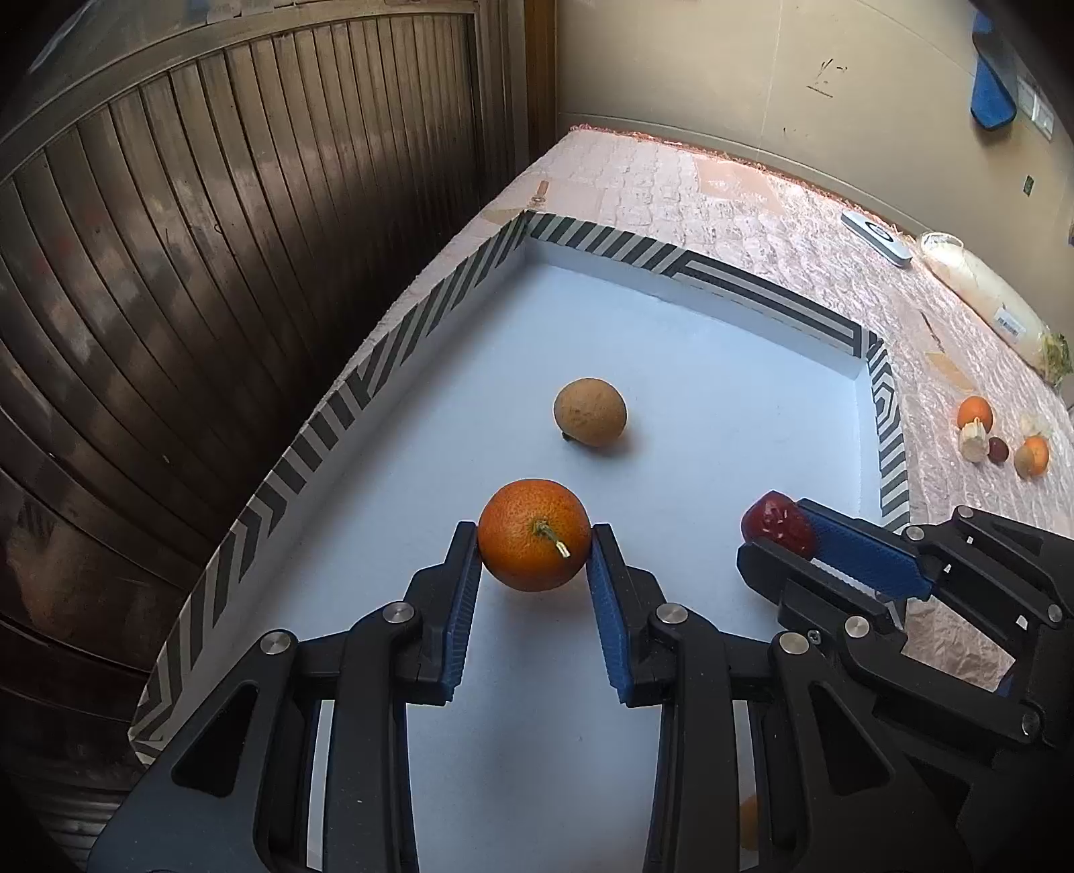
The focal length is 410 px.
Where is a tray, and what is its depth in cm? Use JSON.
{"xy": [751, 389], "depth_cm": 18.7}
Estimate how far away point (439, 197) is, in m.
0.439
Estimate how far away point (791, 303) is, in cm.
18.5
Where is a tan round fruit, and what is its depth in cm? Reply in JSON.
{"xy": [591, 410], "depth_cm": 15.3}
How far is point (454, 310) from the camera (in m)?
0.195
